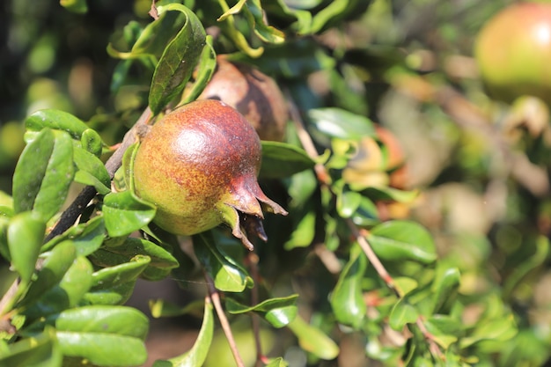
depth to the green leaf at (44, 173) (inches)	15.4
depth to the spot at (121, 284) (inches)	16.2
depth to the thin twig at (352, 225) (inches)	21.3
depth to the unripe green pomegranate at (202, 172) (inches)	16.5
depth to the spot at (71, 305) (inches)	15.1
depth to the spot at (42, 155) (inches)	15.2
